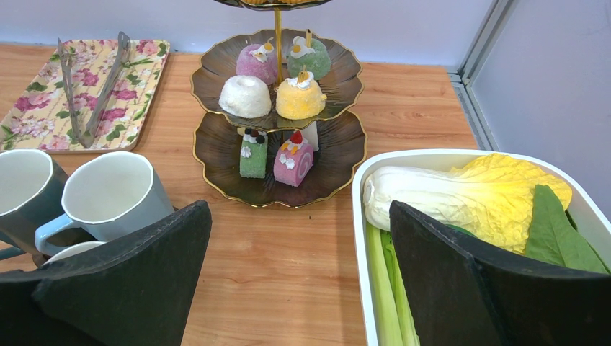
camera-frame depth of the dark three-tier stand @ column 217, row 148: 447 mm
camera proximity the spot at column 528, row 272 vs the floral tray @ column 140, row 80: The spot at column 528, row 272
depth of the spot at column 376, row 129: 518 mm
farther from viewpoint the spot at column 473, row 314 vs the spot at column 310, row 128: The spot at column 310, row 128
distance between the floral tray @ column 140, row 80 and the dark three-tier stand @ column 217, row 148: 251 mm
